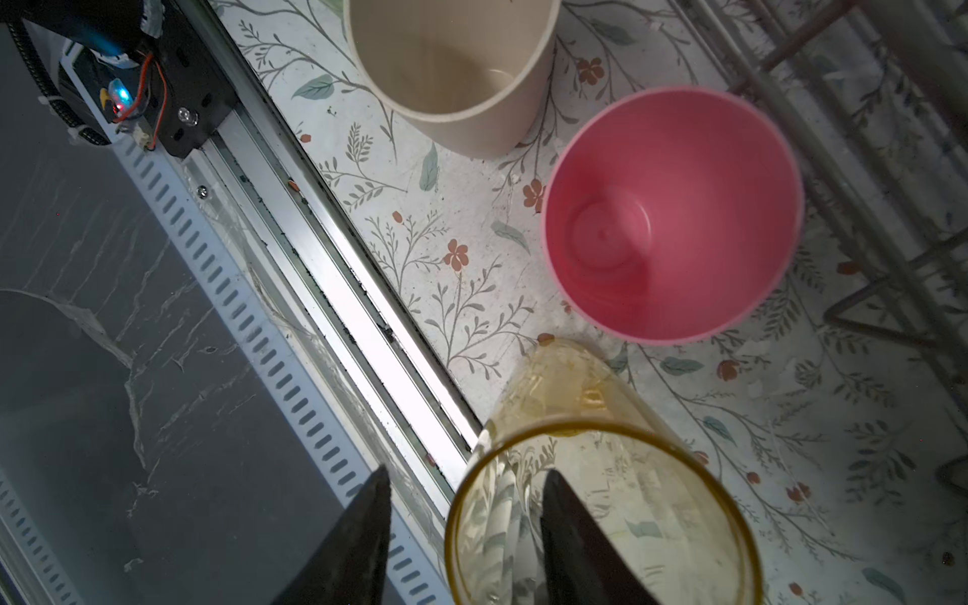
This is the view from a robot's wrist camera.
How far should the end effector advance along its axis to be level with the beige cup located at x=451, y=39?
That'd be 154 mm.
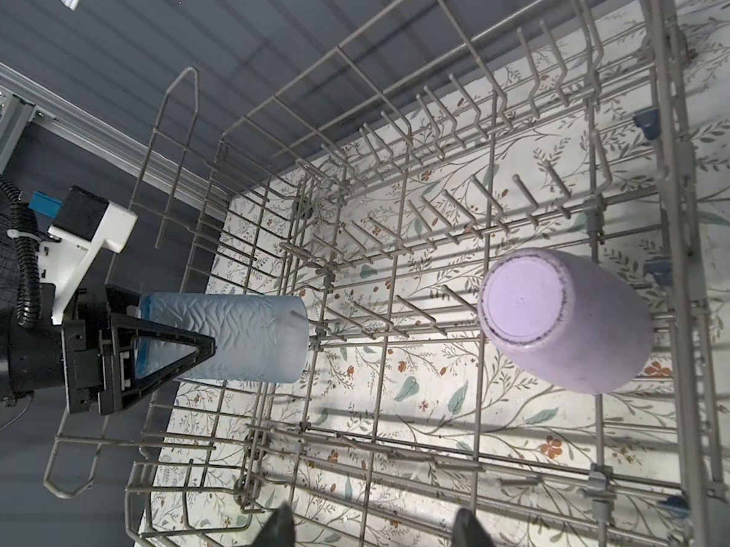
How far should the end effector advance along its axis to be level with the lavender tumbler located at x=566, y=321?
That'd be 106 mm.
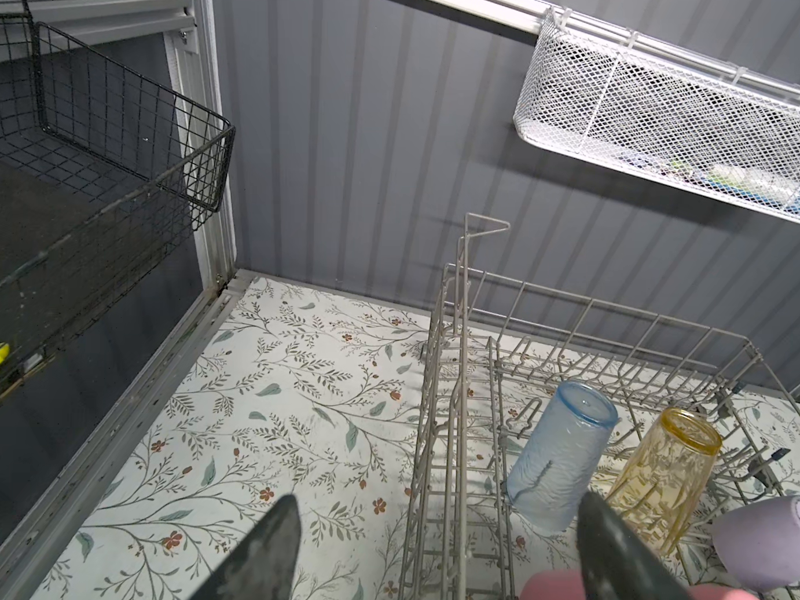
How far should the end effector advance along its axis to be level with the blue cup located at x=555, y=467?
That'd be 226 mm.
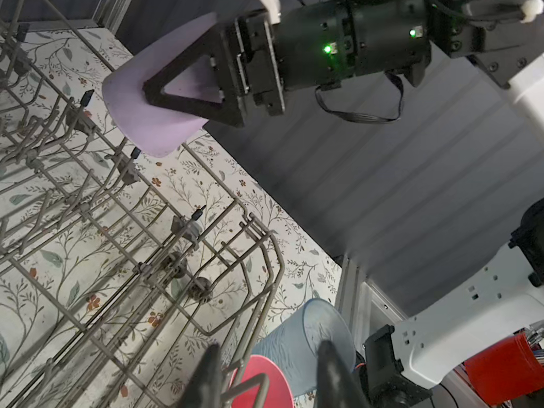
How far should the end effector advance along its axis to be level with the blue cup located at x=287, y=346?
That'd be 200 mm.
